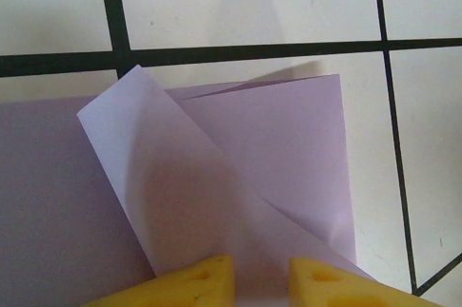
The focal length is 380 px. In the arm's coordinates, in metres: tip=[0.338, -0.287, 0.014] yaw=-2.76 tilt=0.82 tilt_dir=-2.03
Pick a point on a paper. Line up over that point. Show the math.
Paper: at (190, 206)
Where the gripper would land: (259, 275)
Offset right in the picture ≈ -0.019 m
Offset up in the picture ≈ 0.018 m
Picture right, in the arm's axes = (cos(yaw), sin(yaw)) = (cos(-2.76), sin(-2.76)) = (-0.928, -0.372)
Picture up, in the arm's axes = (-sin(yaw), cos(yaw)) = (0.372, -0.928)
Move = offset right × picture right + offset up × picture up = -0.019 × (-0.928, -0.372) + 0.018 × (0.372, -0.928) = (0.024, -0.010) m
New position = tip + move = (0.338, -0.287) + (0.024, -0.010) = (0.362, -0.297) m
Length of the move = √(0.024² + (-0.010)²) = 0.026 m
Already lined up (within 0.02 m)? 0.026 ≥ 0.02, so no
